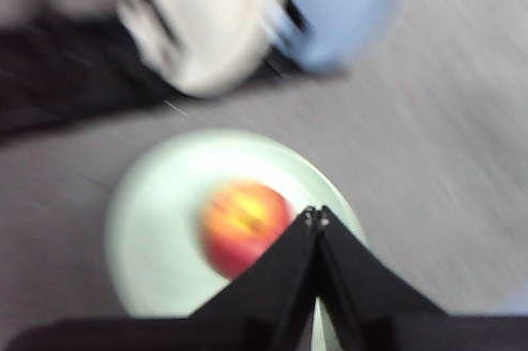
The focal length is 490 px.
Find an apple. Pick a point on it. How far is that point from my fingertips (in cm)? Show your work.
Where the fingertips would meet: pixel (316, 222), depth ≈ 13.3 cm
Apple: pixel (240, 226), depth ≈ 35.7 cm
Forward = object depth - fingertip depth = 35.7 - 13.3 = 22.4 cm
Right of the fingertips ≈ -5.5 cm
Down from the fingertips ≈ 4.8 cm
Distance = √(forward² + right² + down²) = √(22.4² + (-5.5)² + 4.8²) = 23.6 cm
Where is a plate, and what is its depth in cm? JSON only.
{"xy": [152, 219], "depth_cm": 39.8}
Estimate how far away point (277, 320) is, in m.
0.078
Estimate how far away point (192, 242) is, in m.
0.403
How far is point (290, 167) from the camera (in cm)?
46.5
